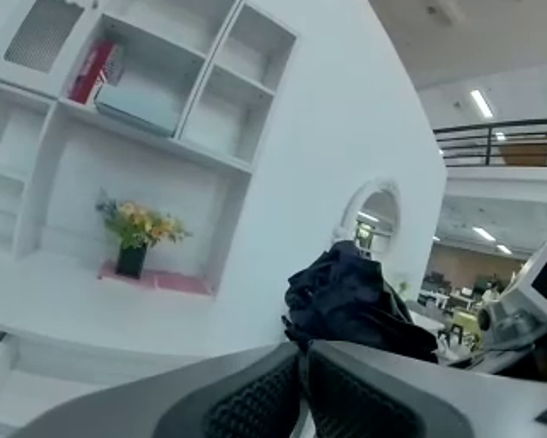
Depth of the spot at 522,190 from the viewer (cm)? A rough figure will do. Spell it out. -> Two hundred seventy-seven centimetres.
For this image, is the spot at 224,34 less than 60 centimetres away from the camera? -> No.
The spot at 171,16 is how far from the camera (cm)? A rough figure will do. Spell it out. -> Ninety-four centimetres.
